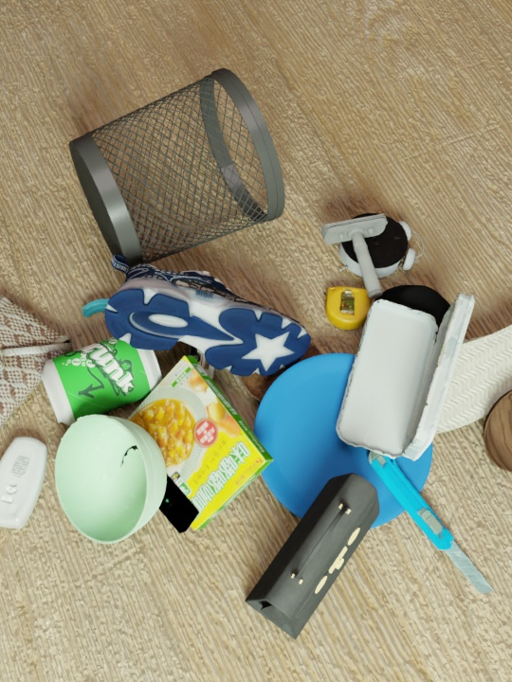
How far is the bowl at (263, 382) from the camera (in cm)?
114.5
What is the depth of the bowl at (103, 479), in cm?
103.2
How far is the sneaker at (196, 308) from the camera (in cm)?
111.2
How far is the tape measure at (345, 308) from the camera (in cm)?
119.4
